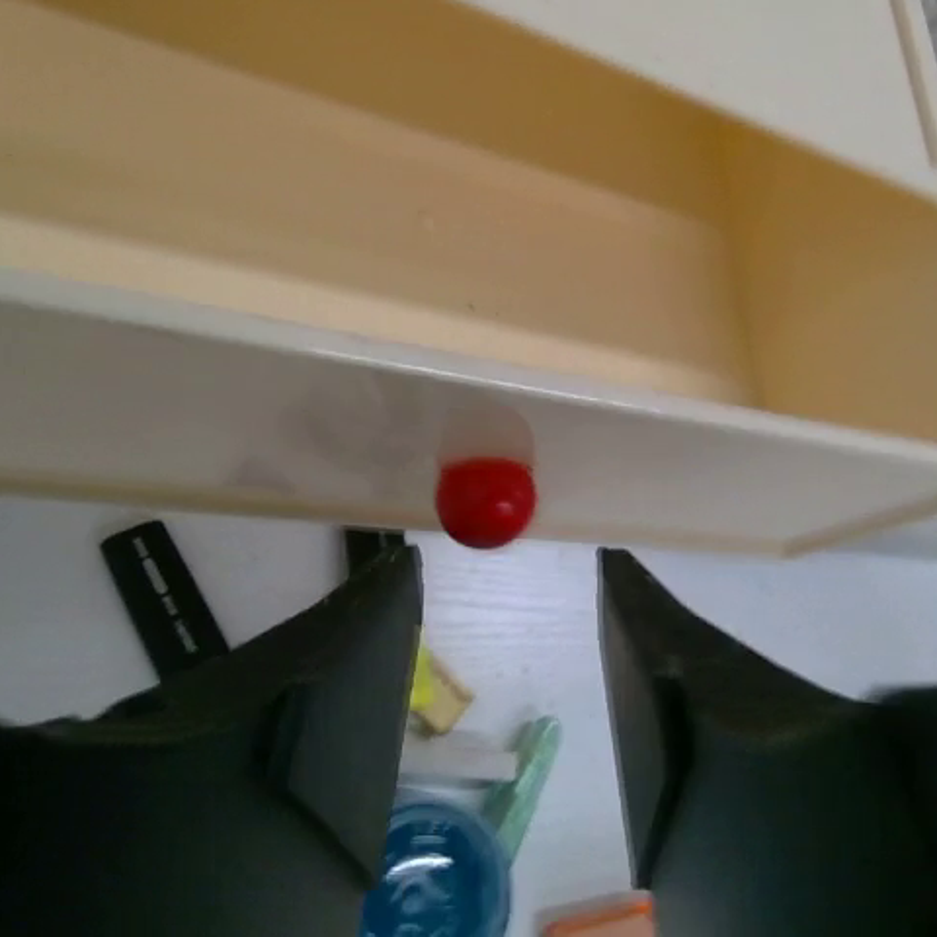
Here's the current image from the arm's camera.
> Which of the drawer located at [268, 254] and the red knob is at the front, depth-wise?
the red knob
> How wide does the red knob measure?
1.8 cm
